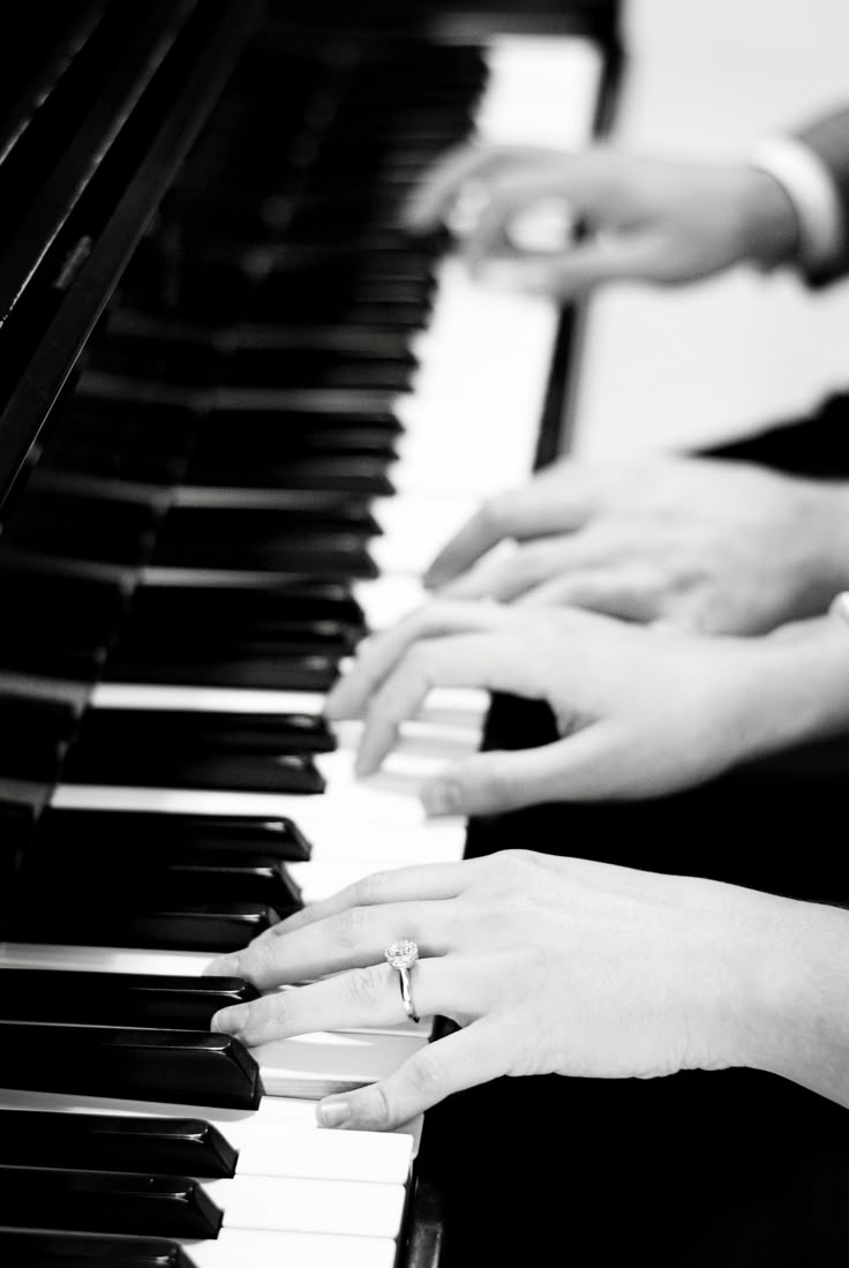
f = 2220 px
<question>How far is it from the black piano key at column 147, row 883 over to the white piano key at column 202, row 697 in centimeters? Round it. Digits only.</question>
<answer>11</answer>
<question>Estimate depth: the white piano key at column 202, row 697. (in centimeters) Round it. Digits only.</question>
<answer>83</answer>
<question>How long is the black piano key at column 147, row 883 at its longest point in centimeters? Round it. Digits only.</question>
<answer>9</answer>
